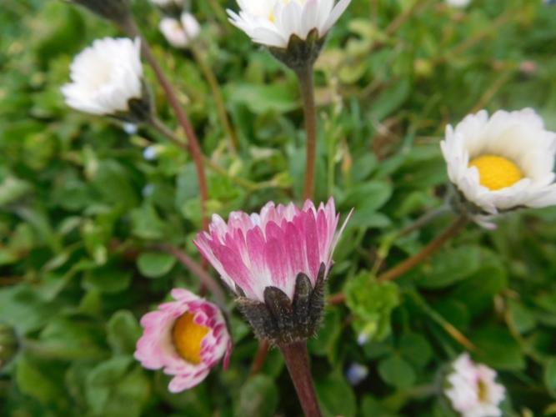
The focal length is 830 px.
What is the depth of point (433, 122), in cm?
17.2
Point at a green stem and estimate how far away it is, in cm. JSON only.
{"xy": [308, 128], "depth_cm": 12.2}
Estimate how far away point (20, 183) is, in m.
0.17
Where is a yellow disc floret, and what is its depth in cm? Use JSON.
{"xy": [496, 172], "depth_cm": 11.5}
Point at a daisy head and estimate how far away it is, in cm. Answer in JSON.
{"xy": [276, 263], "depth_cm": 9.3}
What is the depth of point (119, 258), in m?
0.15
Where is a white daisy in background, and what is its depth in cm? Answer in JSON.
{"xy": [106, 77], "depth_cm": 13.4}
